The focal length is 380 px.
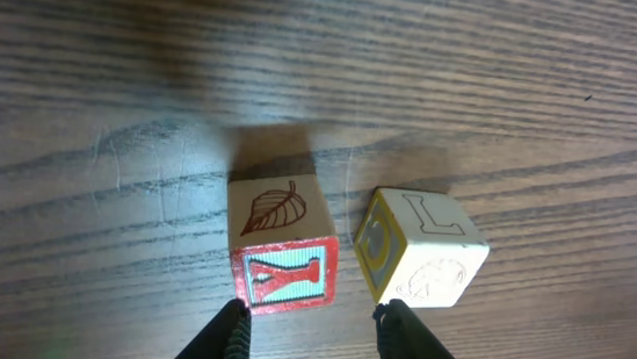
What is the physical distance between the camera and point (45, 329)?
0.465ft

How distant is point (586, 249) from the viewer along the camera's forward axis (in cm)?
18.2

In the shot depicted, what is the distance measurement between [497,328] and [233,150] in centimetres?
18.2

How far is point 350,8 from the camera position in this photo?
0.320 feet

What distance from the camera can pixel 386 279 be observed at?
12.0 cm

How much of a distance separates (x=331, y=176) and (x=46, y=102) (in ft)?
0.273

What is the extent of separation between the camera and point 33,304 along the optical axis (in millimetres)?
134

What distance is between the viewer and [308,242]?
0.101m

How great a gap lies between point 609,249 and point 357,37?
173mm

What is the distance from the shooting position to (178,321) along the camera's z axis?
0.154 metres

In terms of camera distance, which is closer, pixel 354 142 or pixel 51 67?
pixel 51 67

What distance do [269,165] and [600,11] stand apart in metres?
0.108

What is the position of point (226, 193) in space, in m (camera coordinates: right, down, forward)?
(-0.030, 0.005, 0.123)

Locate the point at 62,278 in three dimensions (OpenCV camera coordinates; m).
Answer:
(-0.091, 0.035, 0.130)

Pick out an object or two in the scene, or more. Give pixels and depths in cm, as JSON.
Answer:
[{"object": "small red-framed wooden cube", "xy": [284, 255], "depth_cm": 10.2}, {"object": "whitish wooden cube", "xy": [426, 255], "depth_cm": 11.4}]

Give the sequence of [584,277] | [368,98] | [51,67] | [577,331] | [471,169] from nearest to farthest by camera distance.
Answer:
[51,67] → [368,98] → [471,169] → [584,277] → [577,331]

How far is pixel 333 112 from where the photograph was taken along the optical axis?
0.114 metres
